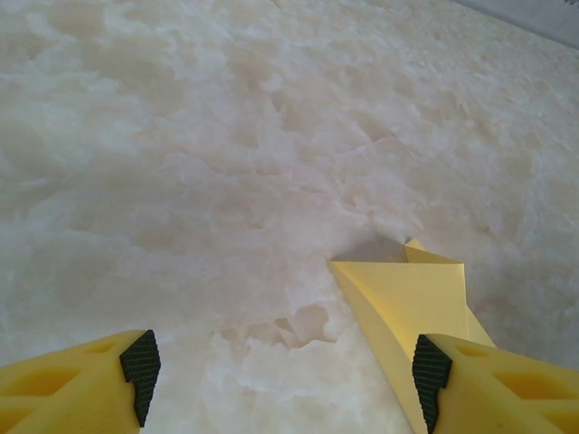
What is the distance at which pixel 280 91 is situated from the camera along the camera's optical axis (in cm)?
31.0

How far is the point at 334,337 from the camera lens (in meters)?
0.246

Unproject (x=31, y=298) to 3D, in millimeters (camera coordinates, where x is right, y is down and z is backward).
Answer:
(-136, 42, -190)

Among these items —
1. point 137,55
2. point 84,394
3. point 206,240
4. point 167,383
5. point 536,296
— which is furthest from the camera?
point 536,296

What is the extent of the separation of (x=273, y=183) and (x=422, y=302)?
135 millimetres

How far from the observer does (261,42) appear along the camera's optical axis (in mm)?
323

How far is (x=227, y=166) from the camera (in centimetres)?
26.4

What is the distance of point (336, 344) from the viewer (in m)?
0.245

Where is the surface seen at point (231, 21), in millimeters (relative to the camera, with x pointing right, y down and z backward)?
(-47, -179, -318)

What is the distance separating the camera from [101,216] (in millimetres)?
218

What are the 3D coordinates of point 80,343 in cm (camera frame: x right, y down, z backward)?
(-11.0, 6.7, -19.1)

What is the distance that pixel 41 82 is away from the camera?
0.767 feet

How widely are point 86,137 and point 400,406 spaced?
0.920ft

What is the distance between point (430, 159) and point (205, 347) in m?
0.274

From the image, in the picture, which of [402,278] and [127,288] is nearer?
[127,288]

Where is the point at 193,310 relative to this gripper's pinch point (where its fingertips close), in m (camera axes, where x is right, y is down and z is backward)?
(-0.056, 0.021, -0.125)

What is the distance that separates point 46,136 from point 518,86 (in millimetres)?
547

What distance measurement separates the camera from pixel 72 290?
0.651 ft

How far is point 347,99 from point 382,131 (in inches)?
1.76

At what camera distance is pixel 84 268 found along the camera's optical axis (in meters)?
0.204

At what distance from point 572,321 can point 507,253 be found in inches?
3.63

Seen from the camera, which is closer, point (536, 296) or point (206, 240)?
point (206, 240)

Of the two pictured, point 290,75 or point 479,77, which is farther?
point 479,77

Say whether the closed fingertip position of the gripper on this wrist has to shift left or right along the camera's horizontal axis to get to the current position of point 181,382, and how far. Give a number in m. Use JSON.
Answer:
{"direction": "left", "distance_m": 0.059}

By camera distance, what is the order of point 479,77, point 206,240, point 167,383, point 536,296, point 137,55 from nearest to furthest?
point 167,383 < point 206,240 < point 137,55 < point 536,296 < point 479,77

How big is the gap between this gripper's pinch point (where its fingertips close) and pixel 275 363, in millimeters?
143

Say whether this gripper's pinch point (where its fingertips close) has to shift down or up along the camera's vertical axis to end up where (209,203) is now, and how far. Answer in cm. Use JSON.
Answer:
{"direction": "up", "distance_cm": 4.5}
